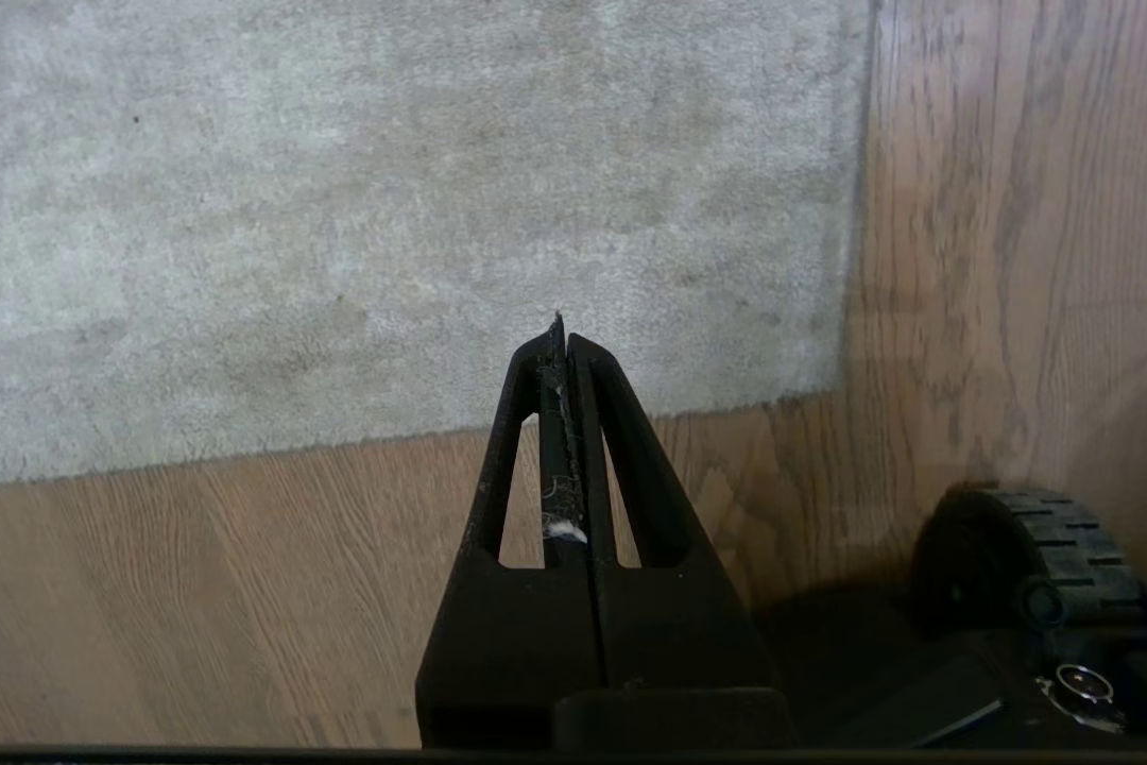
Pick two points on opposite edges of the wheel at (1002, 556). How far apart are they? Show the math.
Real size: about 13.5 cm
Opposite edges: (913, 562), (1120, 550)
Size in pixels = sqrt((1120 - 913)^2 + (562 - 550)^2) = 207 px
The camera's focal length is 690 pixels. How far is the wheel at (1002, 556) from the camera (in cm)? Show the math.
Depth = focal length * real size / size in pixels = 690 * 13.5 / 207 = 45.0 cm
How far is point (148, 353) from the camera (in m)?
0.49
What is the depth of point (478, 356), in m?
0.48
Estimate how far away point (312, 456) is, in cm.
52.5
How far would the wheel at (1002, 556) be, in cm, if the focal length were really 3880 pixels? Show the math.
Depth = focal length * real size / size in pixels = 3880 * 13.5 / 207 = 253.0 cm
